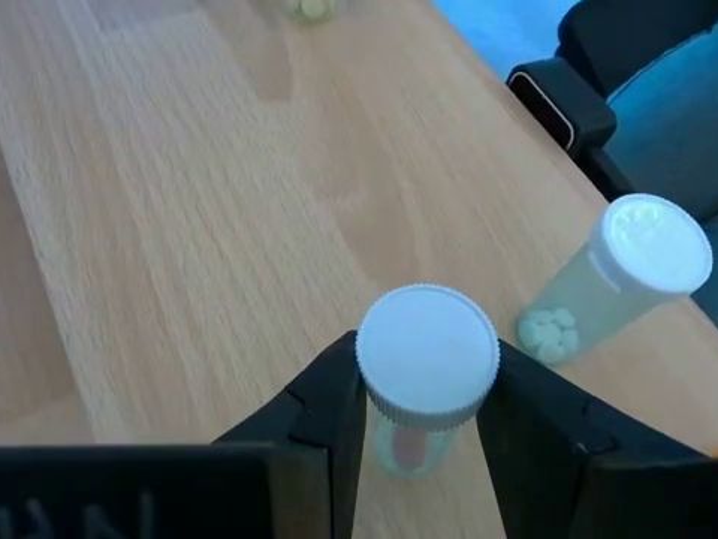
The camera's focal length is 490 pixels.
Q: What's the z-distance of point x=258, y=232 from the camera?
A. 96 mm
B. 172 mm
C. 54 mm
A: B. 172 mm
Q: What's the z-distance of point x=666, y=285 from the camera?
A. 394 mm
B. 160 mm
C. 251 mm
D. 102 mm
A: D. 102 mm
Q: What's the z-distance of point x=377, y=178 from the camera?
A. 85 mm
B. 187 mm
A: B. 187 mm
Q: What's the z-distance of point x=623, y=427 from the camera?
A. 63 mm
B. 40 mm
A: A. 63 mm
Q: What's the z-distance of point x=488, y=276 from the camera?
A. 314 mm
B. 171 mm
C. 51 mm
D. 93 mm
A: B. 171 mm
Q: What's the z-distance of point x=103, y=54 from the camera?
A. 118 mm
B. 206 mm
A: B. 206 mm
